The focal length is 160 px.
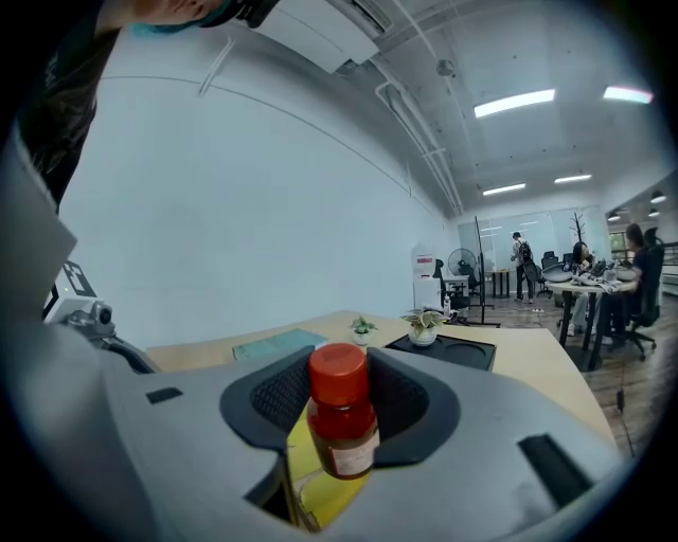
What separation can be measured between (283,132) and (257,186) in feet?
1.638

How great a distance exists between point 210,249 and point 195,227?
12.0cm

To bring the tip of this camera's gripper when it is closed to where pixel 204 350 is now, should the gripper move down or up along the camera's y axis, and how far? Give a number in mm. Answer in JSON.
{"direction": "down", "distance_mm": 239}

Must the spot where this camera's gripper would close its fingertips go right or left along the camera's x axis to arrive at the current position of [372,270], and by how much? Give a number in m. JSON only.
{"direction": "right", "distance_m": 0.289}

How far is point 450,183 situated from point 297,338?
423.3 cm

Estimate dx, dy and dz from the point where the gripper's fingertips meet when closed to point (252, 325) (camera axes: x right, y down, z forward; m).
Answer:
(-0.405, 0.218, 0.569)

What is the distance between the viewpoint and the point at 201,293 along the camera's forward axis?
54.2 centimetres

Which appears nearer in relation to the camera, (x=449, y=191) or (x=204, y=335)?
(x=204, y=335)

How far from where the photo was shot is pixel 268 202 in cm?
78.7

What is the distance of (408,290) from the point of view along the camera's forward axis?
191.2 centimetres

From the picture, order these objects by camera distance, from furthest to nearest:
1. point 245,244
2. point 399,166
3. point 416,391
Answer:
1. point 399,166
2. point 245,244
3. point 416,391

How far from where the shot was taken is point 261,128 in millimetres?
749

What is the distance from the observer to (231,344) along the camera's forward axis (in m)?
0.503

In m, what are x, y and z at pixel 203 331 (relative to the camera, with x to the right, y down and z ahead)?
(-0.571, 0.268, 0.524)

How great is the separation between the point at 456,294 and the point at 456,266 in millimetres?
2384

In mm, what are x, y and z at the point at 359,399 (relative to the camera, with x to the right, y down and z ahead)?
(12, 81, 82)

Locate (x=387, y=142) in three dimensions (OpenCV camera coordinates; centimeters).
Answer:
(72.4, -194.3, 204.3)

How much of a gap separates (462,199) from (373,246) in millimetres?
4955

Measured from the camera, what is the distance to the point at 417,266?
203.7 cm

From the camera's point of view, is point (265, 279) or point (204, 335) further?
point (265, 279)

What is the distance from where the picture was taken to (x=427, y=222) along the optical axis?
2.822 meters

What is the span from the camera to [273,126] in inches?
31.91

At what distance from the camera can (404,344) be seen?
0.315m

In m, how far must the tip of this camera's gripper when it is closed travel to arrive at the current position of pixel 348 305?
1.055

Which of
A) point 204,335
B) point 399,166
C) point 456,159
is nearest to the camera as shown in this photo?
point 204,335

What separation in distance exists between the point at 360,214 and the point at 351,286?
636 mm

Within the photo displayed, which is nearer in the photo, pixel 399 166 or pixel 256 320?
pixel 256 320
